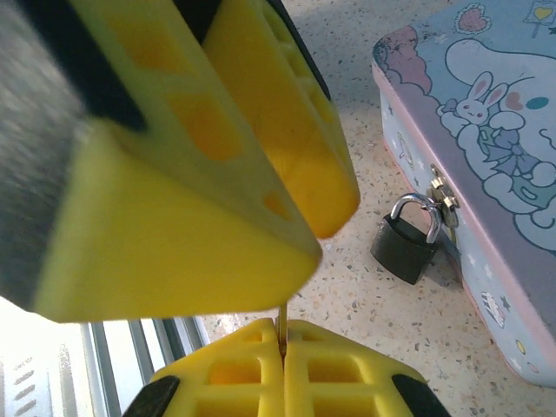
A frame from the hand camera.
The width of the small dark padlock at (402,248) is 3.1cm.
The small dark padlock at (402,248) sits 18.1cm from the camera.
